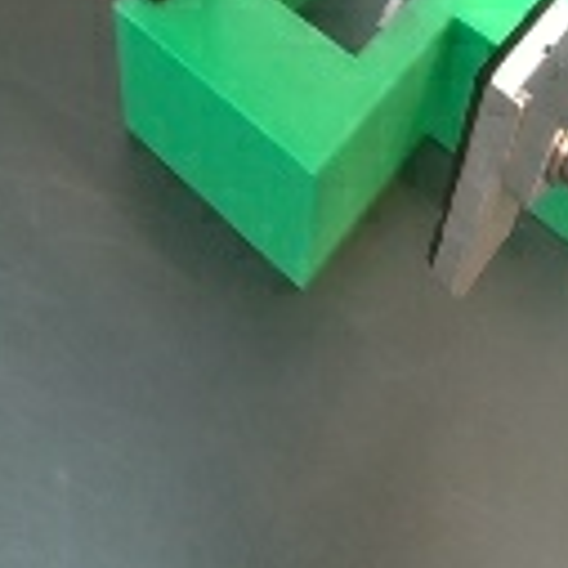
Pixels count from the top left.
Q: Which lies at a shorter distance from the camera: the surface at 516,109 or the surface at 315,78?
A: the surface at 516,109
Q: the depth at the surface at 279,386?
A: 15.3 cm
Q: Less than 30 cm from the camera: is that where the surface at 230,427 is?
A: yes
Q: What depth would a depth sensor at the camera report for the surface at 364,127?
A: 15.3 cm
